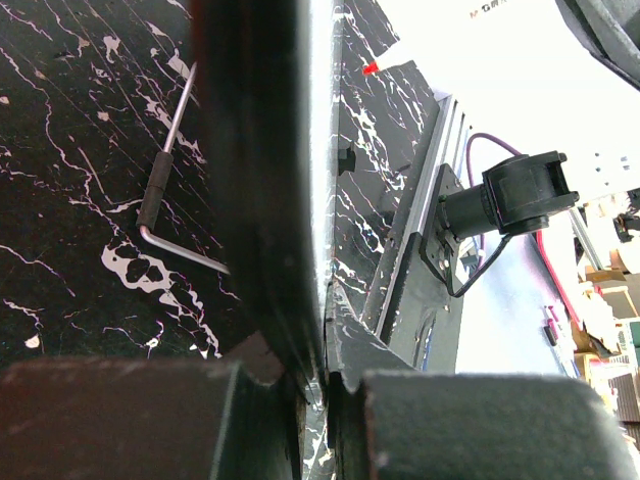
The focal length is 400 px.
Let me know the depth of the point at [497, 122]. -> 77.7 centimeters.
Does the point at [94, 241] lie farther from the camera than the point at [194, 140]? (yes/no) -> No.
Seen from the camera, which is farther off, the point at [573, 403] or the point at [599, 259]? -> The point at [599, 259].
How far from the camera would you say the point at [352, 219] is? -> 40.2 centimeters.
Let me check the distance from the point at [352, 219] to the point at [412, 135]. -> 23.3 centimeters.
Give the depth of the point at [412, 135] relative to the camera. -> 56.8 centimeters.
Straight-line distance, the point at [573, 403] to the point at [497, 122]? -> 84.8 centimeters.
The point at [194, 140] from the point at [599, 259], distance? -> 152.5 centimeters.
